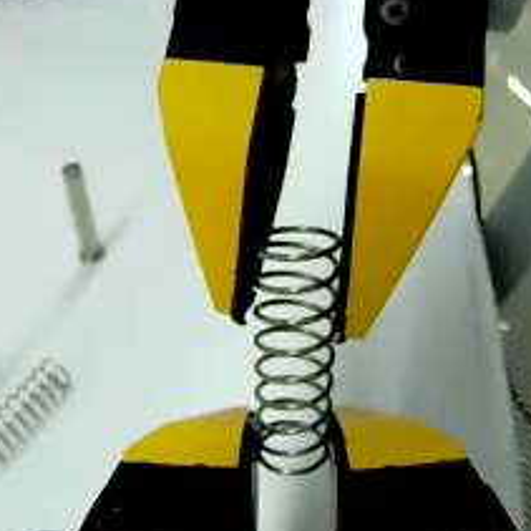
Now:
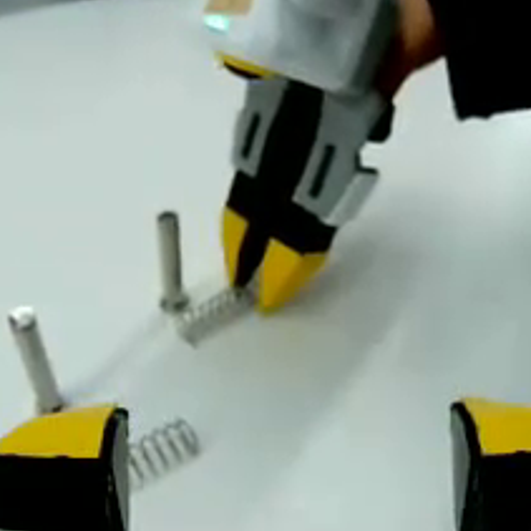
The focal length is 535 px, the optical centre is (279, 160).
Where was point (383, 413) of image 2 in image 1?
hidden
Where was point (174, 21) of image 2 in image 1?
out of view
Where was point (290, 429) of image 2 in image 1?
out of view
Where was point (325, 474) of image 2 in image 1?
out of view
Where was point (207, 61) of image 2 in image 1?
out of view
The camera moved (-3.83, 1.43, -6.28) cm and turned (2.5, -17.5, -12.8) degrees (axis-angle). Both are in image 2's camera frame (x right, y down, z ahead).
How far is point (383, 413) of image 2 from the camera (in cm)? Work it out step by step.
Same point in image 1: hidden, so can't triangulate
Depth by eye ≈ 22.5 cm
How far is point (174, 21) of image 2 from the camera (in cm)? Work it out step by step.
Same point in image 1: out of view, so can't triangulate
Depth by eye ≈ 99.3 cm
